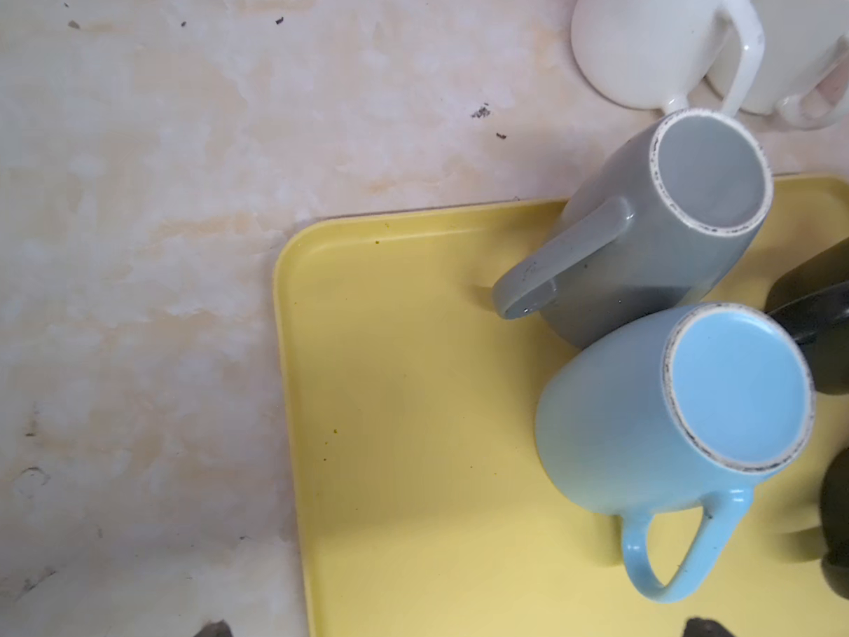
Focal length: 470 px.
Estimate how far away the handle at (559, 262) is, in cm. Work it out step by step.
True size ≈ 7.2 cm
Edges: (496, 310), (631, 209)
Apparent size = sqrt((631 - 496)^2 + (310 - 209)^2) = 169 px
Distance from the camera = focal length * true size / apparent size = 470 * 7.2 / 169 = 20.0 cm
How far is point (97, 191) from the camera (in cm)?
24.5
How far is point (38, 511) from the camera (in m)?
0.212
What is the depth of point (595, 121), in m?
0.306
